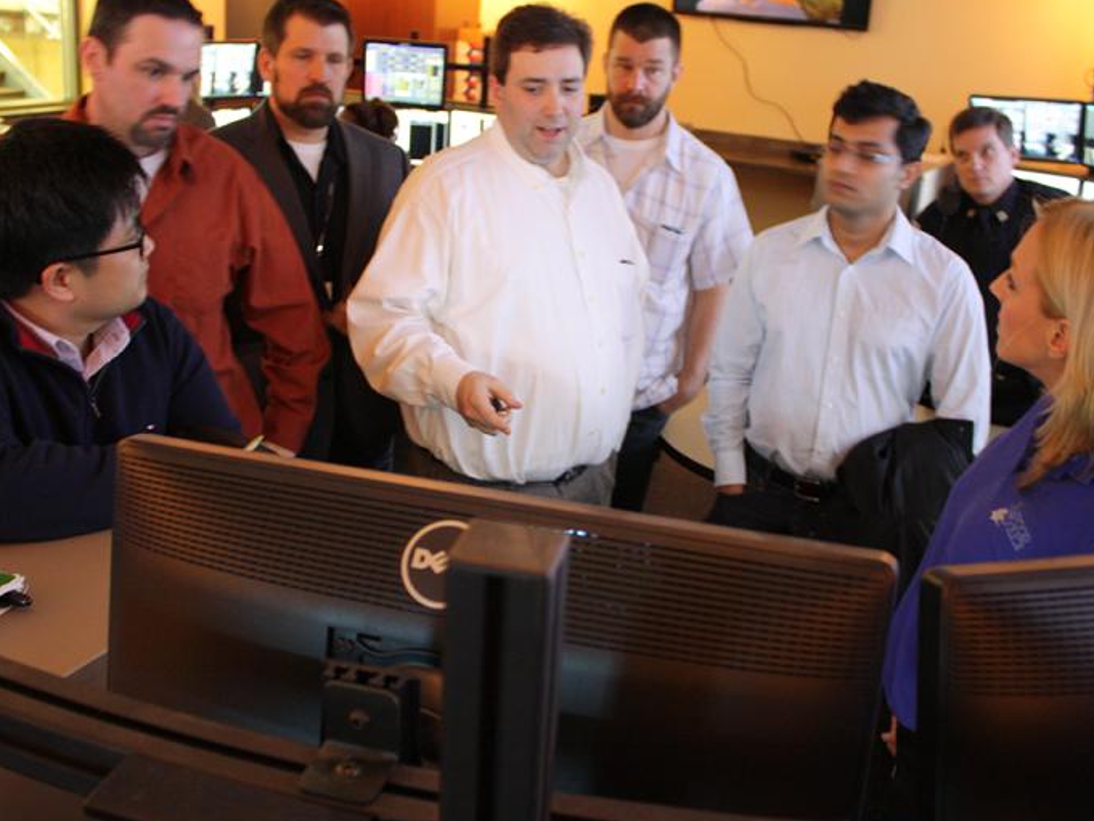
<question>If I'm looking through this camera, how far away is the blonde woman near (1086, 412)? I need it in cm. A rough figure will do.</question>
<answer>216</answer>
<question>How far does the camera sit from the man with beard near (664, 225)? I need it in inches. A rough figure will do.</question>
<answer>130</answer>
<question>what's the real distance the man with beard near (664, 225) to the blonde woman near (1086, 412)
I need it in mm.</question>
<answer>1284</answer>
